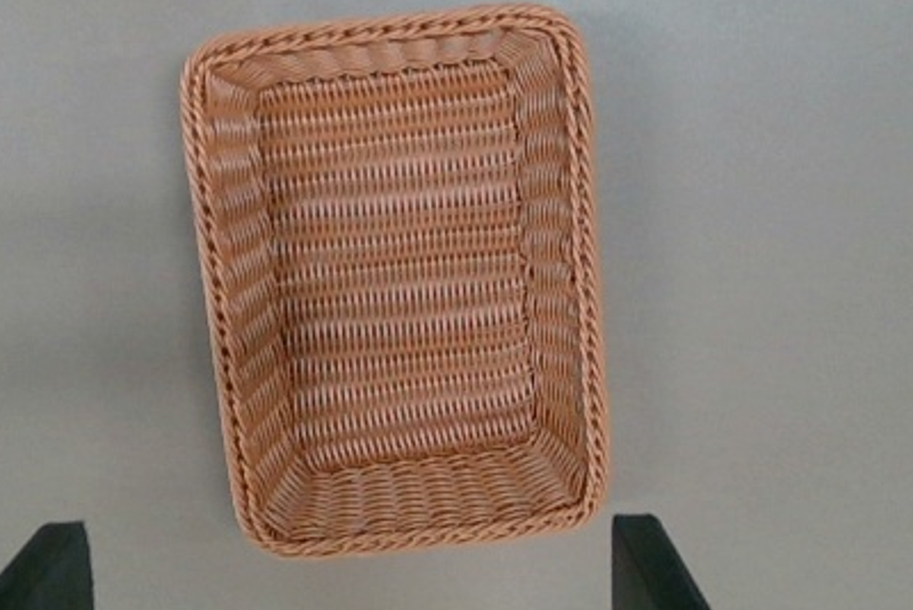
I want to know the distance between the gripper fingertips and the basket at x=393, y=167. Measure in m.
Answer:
Around 0.443 metres to the basket at x=393, y=167.
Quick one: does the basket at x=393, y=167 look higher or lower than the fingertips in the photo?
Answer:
In the photo, the basket at x=393, y=167 appears higher than the fingertips.
